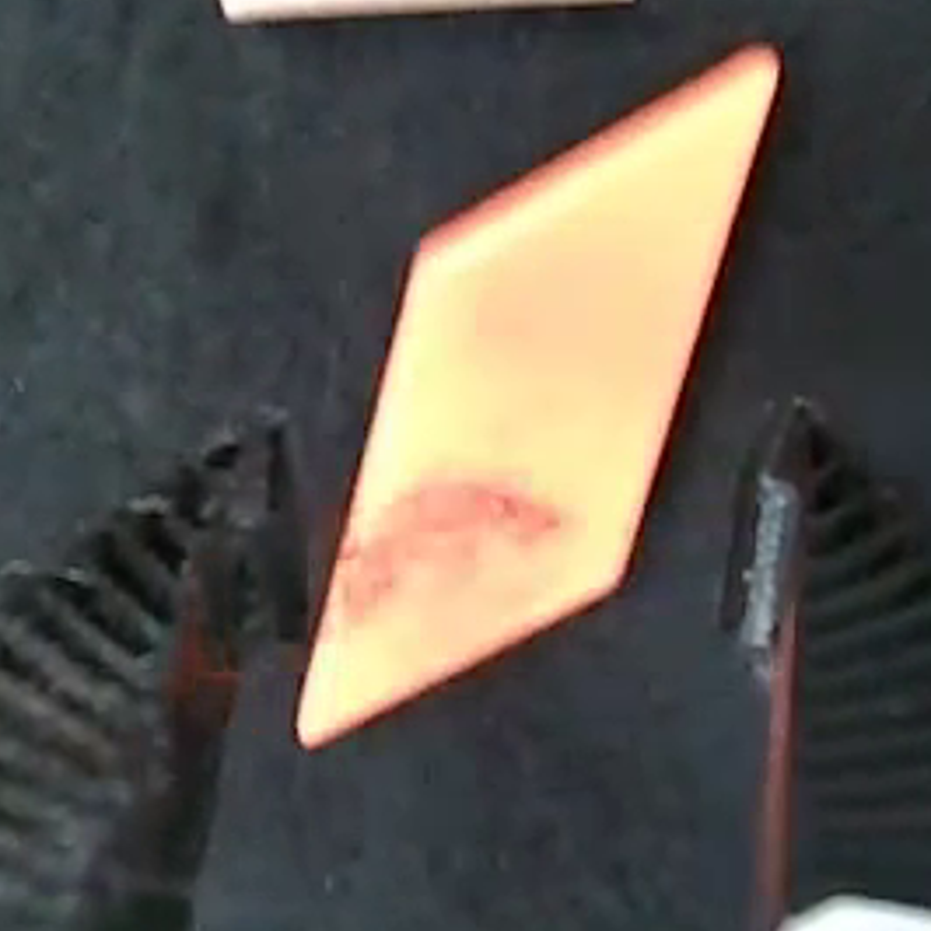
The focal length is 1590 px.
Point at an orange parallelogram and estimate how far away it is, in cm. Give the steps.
Location: (554, 299)
Edges: (388, 350), (662, 435)
Apparent size = √((662 - 388)² + (435 - 350)²) = 287 px
Physical size ≈ 2.6 cm
Depth = focal length · physical size / apparent size = 1590 · 2.6 / 287 = 14.4 cm
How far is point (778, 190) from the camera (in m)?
0.147
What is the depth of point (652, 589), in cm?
15.7
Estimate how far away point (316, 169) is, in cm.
14.9
